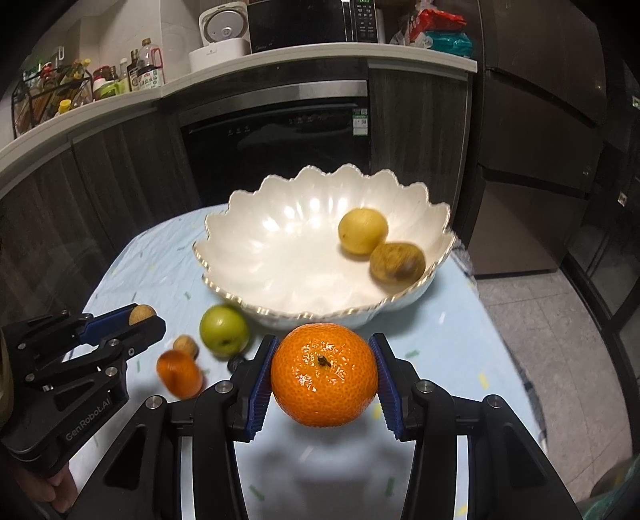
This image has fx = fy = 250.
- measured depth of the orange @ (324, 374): 8.4 cm
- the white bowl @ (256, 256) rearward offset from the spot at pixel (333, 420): 22.5 cm
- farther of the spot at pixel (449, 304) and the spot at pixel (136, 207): The spot at pixel (136, 207)
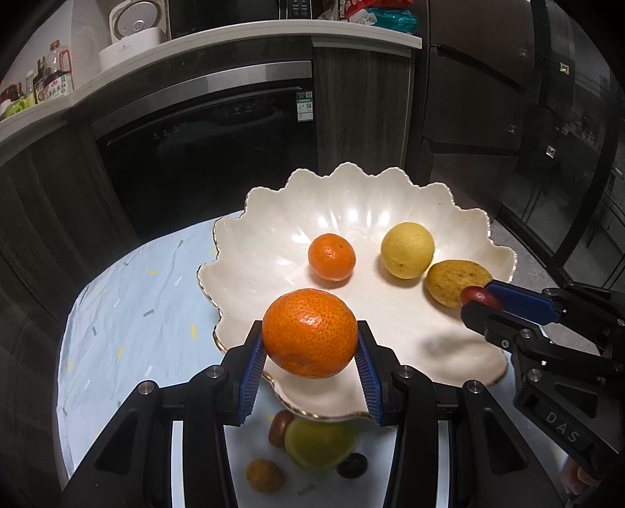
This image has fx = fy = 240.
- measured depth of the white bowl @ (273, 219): 26.2 cm
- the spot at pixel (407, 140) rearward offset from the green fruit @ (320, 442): 58.8 cm
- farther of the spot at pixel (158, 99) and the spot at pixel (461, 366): The spot at pixel (158, 99)
